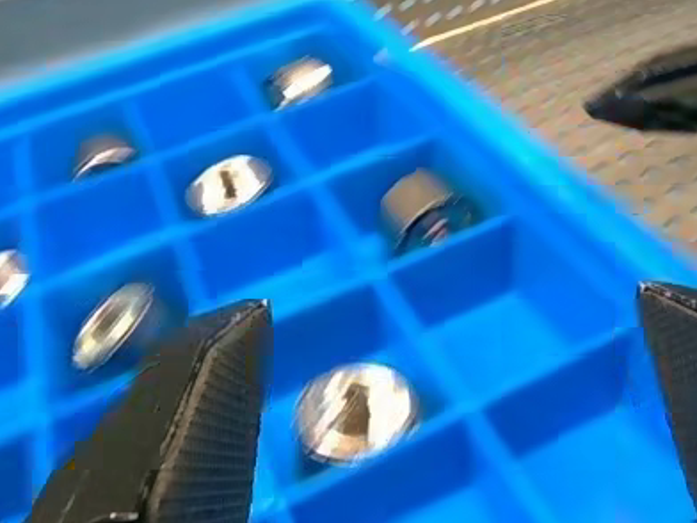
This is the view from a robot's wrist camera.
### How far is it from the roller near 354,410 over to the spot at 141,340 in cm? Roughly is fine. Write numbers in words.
seven centimetres

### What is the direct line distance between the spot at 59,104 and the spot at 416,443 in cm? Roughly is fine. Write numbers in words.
twenty-two centimetres

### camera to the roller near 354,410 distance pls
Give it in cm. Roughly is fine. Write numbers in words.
twenty centimetres

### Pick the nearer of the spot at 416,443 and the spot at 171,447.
the spot at 171,447

